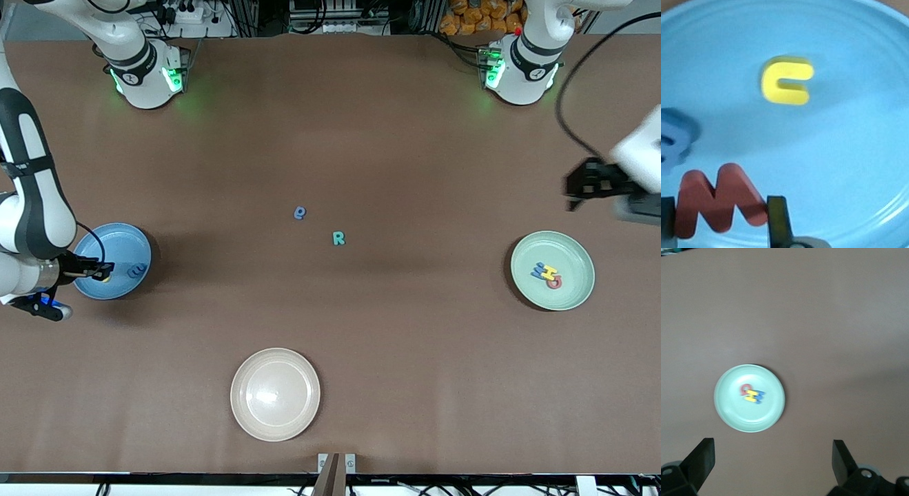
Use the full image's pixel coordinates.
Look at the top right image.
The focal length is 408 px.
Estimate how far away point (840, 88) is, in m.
0.211
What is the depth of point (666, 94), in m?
0.215
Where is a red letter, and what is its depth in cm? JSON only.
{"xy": [717, 199], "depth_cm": 14.5}
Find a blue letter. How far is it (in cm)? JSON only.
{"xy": [662, 137], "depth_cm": 22.3}
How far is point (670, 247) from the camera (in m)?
0.149
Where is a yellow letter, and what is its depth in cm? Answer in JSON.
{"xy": [771, 82], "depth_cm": 20.2}
